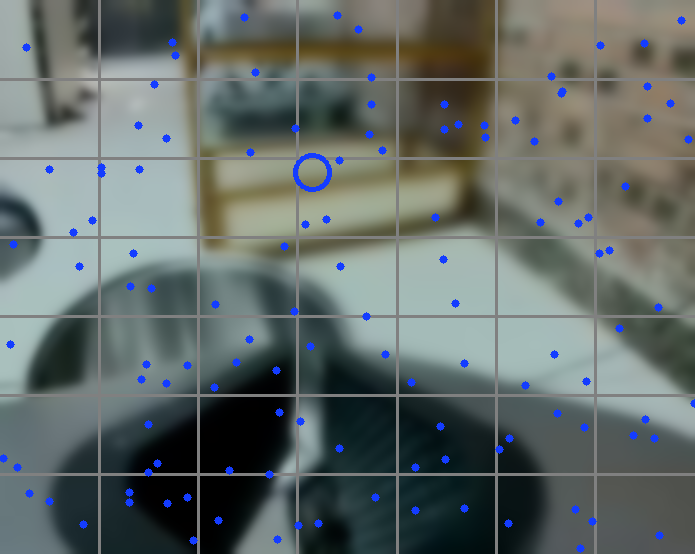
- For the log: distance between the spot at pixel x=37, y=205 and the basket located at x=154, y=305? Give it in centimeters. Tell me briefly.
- About 100.4 centimeters.
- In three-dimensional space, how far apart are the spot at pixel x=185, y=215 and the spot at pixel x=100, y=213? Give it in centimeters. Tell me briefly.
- The distance is about 26.1 centimeters.
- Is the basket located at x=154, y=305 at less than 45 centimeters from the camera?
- Yes
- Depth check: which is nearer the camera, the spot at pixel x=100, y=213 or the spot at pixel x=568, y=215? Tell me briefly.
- The spot at pixel x=568, y=215 is the nearer one.
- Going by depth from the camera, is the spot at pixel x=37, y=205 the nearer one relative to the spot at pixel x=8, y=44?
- Yes
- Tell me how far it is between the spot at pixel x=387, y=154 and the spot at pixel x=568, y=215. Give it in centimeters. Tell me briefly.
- It's about 56.6 centimeters.
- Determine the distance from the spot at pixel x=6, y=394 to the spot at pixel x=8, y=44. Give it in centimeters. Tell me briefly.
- It comes to 188.4 centimeters.
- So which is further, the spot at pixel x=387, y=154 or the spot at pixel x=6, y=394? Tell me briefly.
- The spot at pixel x=387, y=154 is farther.
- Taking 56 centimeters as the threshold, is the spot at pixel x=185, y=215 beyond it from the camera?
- Yes
